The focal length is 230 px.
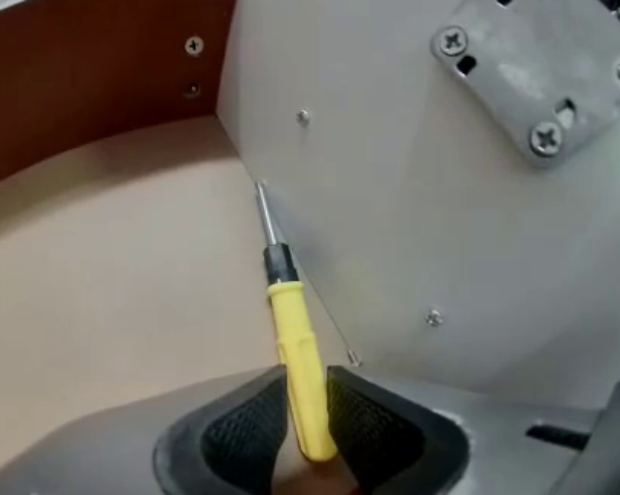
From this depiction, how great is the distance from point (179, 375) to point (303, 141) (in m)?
0.130

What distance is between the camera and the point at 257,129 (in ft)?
0.439

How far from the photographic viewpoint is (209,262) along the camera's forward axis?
12.5cm

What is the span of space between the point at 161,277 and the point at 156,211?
44 millimetres

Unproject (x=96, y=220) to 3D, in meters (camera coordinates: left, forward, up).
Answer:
(0.131, 0.112, 0.019)

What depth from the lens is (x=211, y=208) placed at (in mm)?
140

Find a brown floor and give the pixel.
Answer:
(72, 298)

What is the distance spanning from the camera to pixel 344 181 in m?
0.094

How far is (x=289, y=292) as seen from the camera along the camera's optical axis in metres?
0.118

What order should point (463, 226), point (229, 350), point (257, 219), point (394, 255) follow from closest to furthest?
point (463, 226), point (394, 255), point (229, 350), point (257, 219)

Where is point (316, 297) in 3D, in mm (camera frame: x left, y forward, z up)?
(-4, 130, -29)

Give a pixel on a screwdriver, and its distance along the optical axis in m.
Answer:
[297, 367], 0.100 m

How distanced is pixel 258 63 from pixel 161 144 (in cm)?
9.4

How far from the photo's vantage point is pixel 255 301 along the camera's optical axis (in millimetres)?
123

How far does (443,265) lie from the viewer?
7.0 cm

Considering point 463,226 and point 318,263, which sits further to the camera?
point 318,263

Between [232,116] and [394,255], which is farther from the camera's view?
[232,116]

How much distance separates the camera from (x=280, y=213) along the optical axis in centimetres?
13.9

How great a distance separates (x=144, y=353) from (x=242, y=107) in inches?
6.29
